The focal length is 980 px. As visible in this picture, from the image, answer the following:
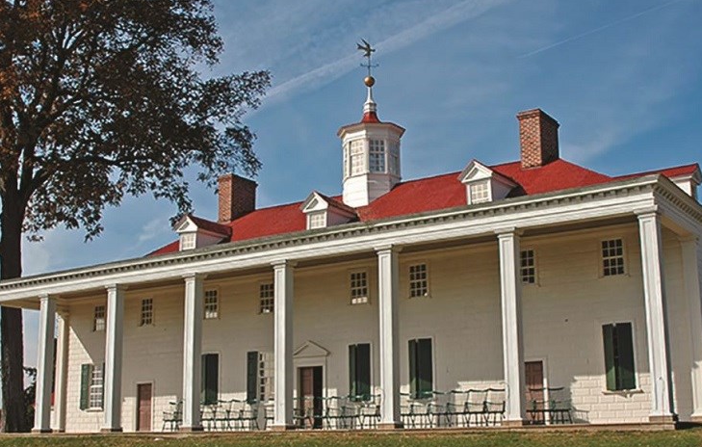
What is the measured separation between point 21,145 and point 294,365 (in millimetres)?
10171

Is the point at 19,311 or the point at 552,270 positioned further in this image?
the point at 19,311

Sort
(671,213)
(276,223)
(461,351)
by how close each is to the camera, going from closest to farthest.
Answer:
(671,213), (461,351), (276,223)

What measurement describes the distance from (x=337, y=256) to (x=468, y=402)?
16.8 ft

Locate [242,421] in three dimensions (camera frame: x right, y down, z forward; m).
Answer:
(-3.22, 5.86, 28.87)

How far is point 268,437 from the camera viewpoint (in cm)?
2294

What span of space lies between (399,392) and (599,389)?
482cm

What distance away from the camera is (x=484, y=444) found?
1895 cm

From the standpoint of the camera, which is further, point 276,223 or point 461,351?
point 276,223

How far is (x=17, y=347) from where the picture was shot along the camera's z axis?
30.9 metres

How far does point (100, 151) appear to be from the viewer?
101ft

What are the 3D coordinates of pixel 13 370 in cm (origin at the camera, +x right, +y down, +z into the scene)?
(-1043, 455, 3034)

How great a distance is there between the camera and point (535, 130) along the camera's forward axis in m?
26.9

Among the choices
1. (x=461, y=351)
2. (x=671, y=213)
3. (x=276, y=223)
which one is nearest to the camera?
(x=671, y=213)

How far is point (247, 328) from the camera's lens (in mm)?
29830

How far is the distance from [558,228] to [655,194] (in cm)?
372

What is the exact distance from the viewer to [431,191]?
2868 cm

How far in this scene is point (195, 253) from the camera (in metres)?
27.5

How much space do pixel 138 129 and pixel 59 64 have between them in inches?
116

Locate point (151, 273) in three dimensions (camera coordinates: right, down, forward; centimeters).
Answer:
(-578, 144, 2843)

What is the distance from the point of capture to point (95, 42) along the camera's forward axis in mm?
29311

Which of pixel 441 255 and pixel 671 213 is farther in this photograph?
pixel 441 255

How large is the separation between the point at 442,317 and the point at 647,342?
5.74m
